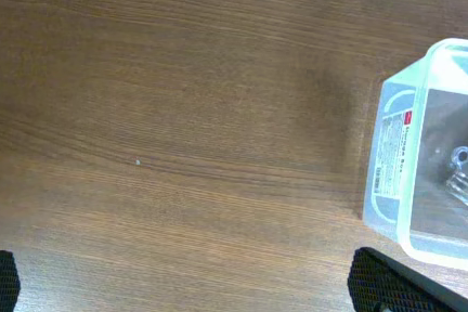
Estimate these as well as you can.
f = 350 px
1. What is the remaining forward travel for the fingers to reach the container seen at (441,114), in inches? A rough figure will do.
11 in.
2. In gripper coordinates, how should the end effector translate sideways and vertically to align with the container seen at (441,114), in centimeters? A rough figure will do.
28 cm right, then 7 cm down.
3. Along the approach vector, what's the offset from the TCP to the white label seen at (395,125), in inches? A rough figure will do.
9 in.
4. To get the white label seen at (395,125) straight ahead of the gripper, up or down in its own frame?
Down.
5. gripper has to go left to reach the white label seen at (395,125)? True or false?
False.
